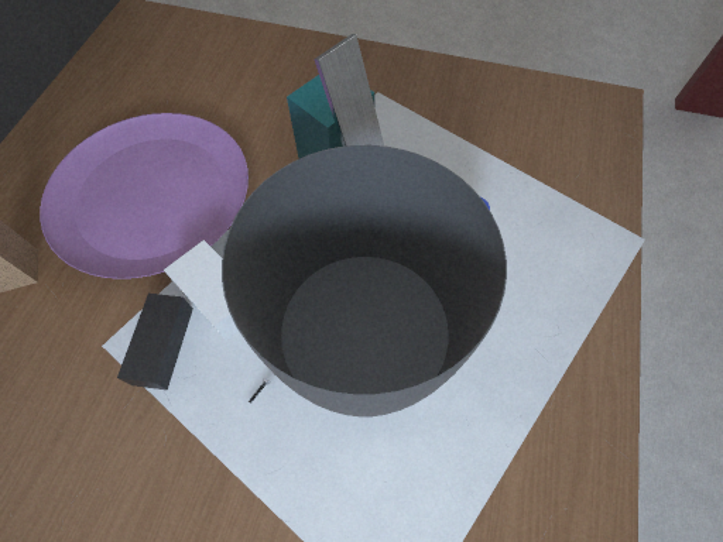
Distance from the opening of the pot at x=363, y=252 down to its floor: 184 mm
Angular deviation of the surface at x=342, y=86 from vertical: 19 deg
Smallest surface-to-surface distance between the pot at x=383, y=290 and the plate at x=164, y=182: 112 mm
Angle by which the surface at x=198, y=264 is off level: 0 deg
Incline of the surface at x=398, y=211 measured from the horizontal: 85 deg
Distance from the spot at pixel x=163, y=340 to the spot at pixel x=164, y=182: 251 mm
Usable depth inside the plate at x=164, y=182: 17 mm
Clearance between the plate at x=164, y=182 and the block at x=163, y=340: 31 mm
